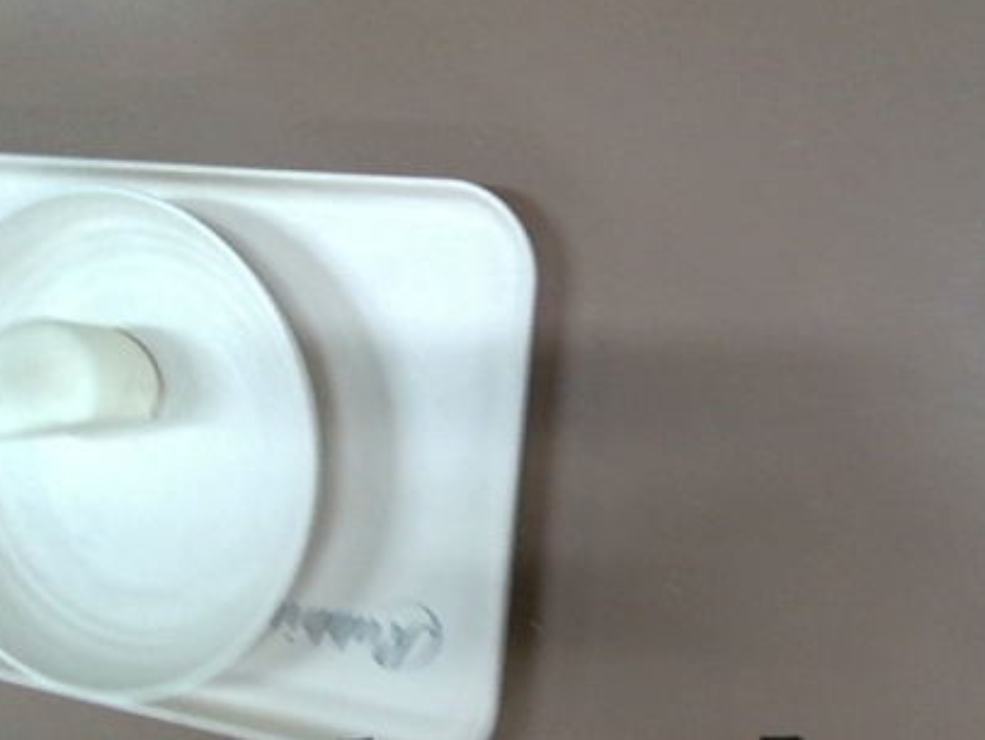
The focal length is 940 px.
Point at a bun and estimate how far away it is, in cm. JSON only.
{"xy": [61, 374], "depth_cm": 33.9}
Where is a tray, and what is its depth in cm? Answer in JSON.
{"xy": [445, 484], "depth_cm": 35.0}
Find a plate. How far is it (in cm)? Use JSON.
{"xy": [93, 576], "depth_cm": 39.2}
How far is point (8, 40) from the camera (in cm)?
39.1
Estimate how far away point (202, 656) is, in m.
0.379
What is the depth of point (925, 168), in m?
0.302
